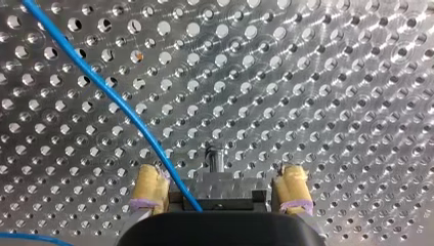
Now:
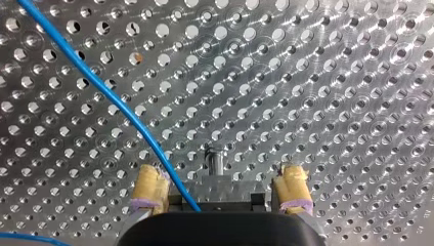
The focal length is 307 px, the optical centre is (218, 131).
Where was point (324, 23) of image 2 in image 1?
[326, 21]
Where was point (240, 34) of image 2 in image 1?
[241, 32]
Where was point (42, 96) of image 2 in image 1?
[43, 94]
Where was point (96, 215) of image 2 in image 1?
[96, 213]
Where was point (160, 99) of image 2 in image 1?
[161, 97]
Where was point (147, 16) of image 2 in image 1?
[149, 14]
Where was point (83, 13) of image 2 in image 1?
[84, 11]
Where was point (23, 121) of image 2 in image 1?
[23, 119]
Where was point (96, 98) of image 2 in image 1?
[97, 96]
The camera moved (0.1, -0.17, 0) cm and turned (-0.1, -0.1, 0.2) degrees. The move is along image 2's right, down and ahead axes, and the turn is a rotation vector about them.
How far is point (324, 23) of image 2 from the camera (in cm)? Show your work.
Same point in image 1: (326, 21)
Lens distortion: small
Corrected for the turn = (326, 21) rotated by (0.1, 0.1, -0.2) degrees = (326, 20)
Disparity in y = 20 − 23 = -3 px, too small to triangulate
Depth ≈ 21.0 cm
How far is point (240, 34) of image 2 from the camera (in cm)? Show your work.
Same point in image 1: (241, 32)
Lens distortion: small
Corrected for the turn = (241, 32) rotated by (0.1, 0.1, -0.2) degrees = (241, 31)
Disparity in y = 31 − 34 = -3 px, too small to triangulate
Depth ≈ 21.2 cm
